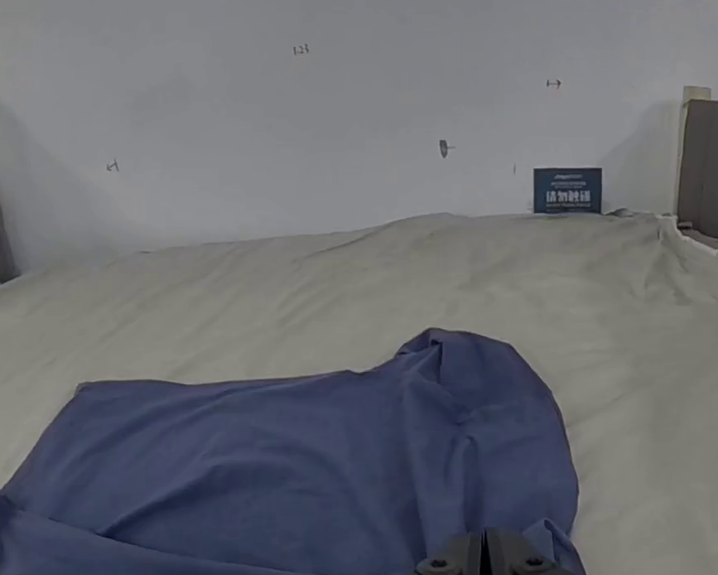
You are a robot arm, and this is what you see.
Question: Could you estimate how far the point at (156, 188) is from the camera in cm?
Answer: About 132.5cm

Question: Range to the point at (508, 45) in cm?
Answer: About 99.7cm

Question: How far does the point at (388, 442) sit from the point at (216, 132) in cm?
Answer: About 106.7cm

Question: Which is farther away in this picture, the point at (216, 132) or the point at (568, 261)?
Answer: The point at (216, 132)

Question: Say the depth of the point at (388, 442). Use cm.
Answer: About 42.3cm

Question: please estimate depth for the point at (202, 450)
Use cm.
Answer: About 46.7cm

